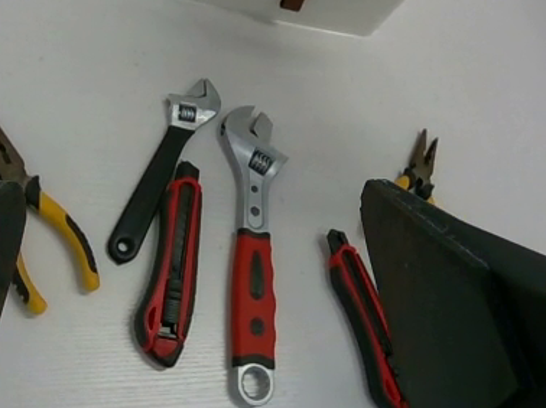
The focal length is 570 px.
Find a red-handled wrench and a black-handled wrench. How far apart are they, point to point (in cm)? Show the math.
Red-handled wrench: at (246, 133), depth ≈ 50.8 cm
Black-handled wrench: at (198, 107), depth ≈ 50.6 cm
Difference across the image ≈ 4.9 cm
Depth difference = 50.8 - 50.6 = 0.2 cm
Distance = sqrt(difference across the image^2 + depth difference^2) = sqrt(4.9^2 + 0.2^2) = 4.9 cm
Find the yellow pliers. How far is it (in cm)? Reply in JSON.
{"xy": [5, 159], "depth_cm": 42.2}
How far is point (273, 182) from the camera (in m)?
0.508
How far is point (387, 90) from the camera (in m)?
0.619
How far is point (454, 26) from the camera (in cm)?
72.2
